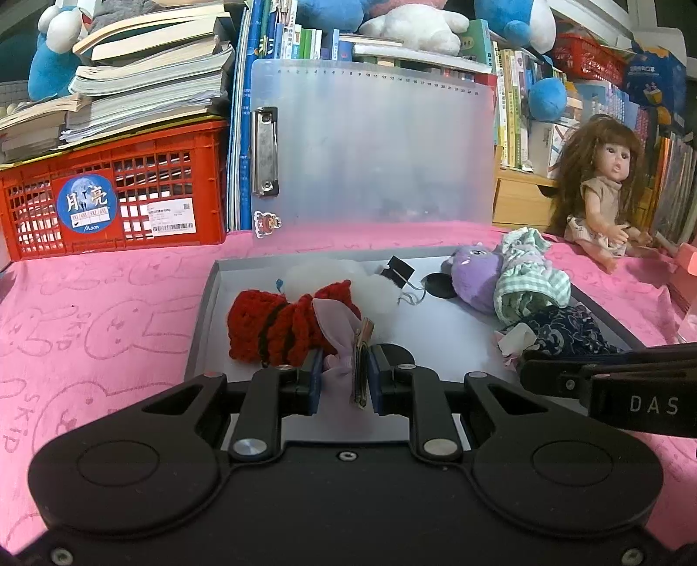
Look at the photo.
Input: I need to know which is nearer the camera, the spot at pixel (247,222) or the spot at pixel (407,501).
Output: the spot at pixel (407,501)
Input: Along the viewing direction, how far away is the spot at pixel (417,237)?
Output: 38.4 cm
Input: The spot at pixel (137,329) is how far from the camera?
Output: 21.2 cm
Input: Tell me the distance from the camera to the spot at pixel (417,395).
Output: 8.2 cm
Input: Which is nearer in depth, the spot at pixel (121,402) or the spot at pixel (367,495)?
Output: the spot at pixel (367,495)
